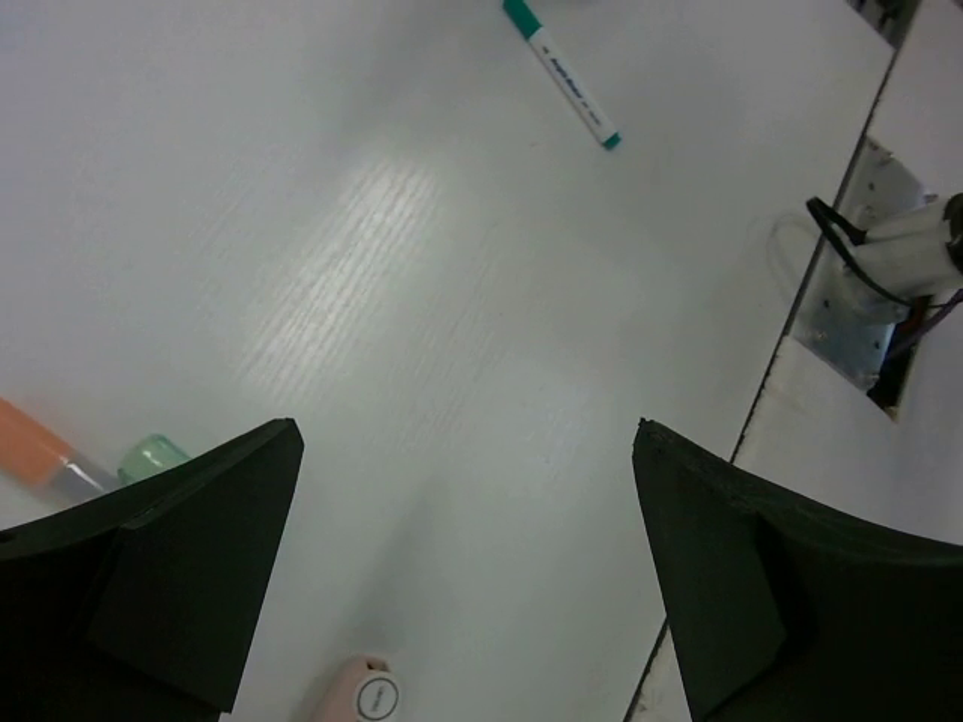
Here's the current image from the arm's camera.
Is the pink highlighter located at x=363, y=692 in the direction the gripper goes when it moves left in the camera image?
yes
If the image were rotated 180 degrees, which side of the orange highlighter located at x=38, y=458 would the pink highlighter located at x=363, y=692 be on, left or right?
left
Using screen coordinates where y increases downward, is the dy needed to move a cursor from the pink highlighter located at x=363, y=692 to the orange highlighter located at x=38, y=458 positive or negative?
negative
